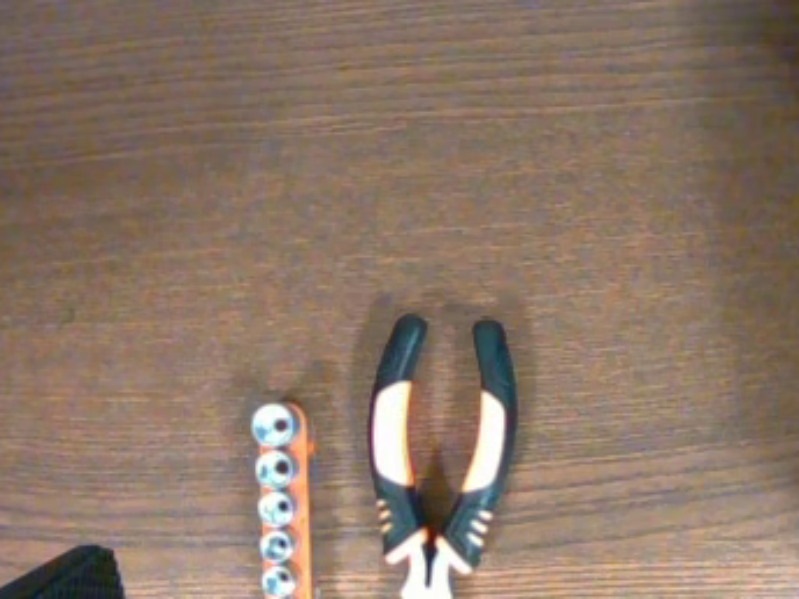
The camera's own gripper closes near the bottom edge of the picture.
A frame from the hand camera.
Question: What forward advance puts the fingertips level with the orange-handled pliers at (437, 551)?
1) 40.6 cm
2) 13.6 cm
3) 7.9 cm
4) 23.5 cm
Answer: 2

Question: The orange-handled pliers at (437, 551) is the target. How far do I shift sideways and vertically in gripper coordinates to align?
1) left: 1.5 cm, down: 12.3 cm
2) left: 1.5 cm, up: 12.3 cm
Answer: 1

